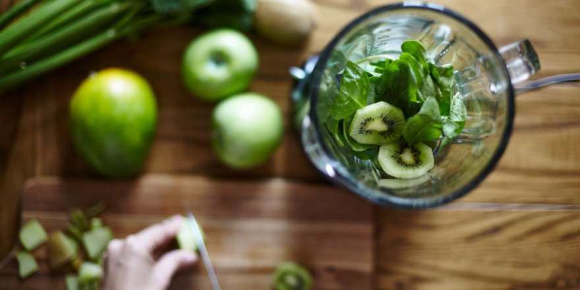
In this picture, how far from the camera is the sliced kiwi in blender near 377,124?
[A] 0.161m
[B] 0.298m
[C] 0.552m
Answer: [C]
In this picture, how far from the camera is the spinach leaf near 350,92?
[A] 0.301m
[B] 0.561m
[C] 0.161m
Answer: [B]
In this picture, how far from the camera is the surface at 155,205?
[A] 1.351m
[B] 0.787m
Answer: [B]
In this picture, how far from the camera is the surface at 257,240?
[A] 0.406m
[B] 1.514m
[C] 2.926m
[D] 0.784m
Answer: [D]
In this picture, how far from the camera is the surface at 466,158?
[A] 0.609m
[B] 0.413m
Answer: [A]
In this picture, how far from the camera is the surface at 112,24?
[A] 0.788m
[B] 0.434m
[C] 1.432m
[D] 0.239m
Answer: [A]
